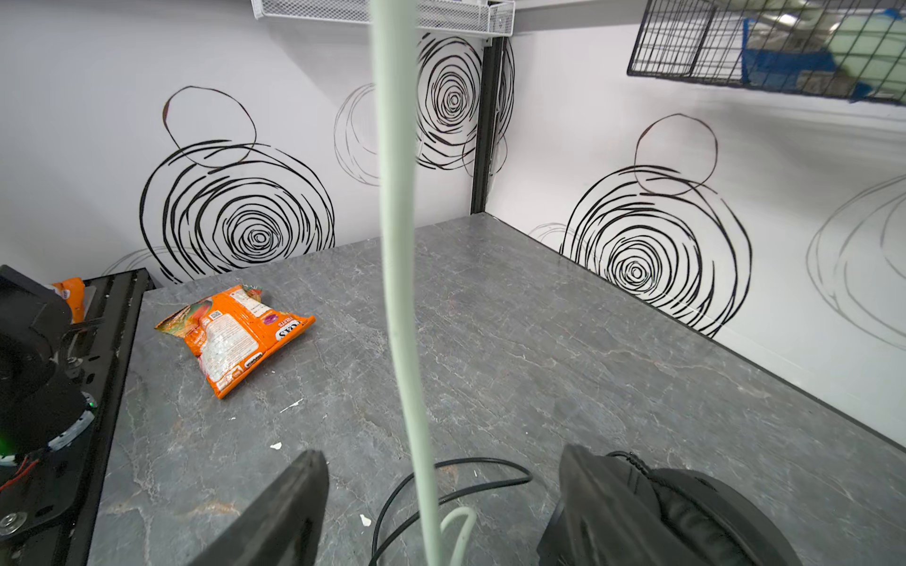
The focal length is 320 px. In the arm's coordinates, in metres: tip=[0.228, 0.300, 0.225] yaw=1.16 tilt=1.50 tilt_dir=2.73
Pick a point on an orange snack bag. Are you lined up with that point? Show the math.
Orange snack bag: pixel (234, 331)
Spot straight below the gripper: below the image
Error right in the image ~ -0.245 m
Error up in the image ~ 0.250 m
Image right, in the arm's axes = (cos(yaw), sin(yaw)) = (cos(1.16), sin(1.16)) = (0.399, 0.917)
Image up, in the arm's axes = (-sin(yaw), cos(yaw)) = (-0.917, 0.399)
Move = error right * image right + error up * image up = -0.245 * (0.399, 0.917) + 0.250 * (-0.917, 0.399) = (-0.327, -0.125) m
Goal = tip + move = (0.228, 0.300) + (-0.327, -0.125) = (-0.099, 0.175) m
Length of the move = sqrt((-0.327)**2 + (-0.125)**2) = 0.350 m
Lined up (within 0.02 m)? 0.350 >= 0.02, so no
